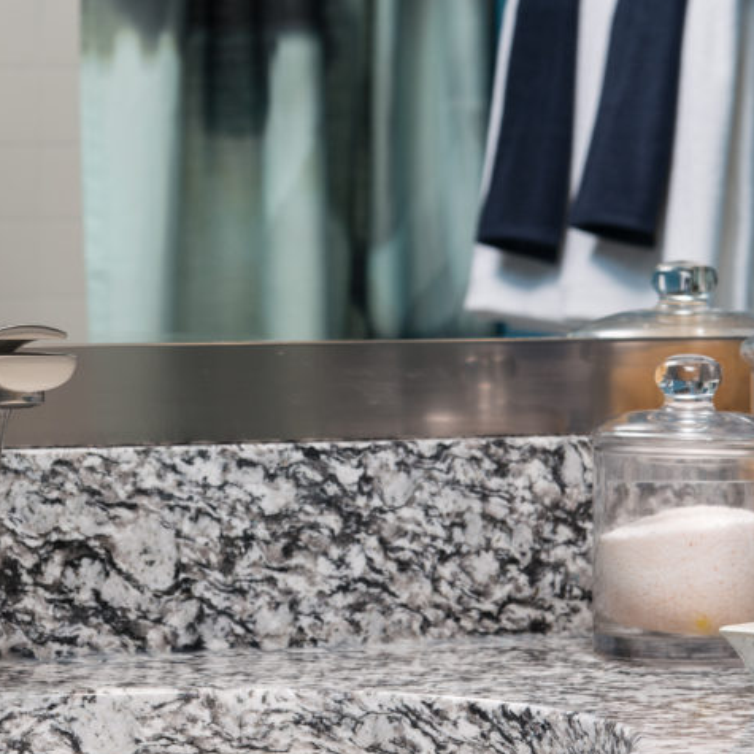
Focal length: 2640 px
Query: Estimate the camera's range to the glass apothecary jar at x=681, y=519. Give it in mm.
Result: 1445 mm
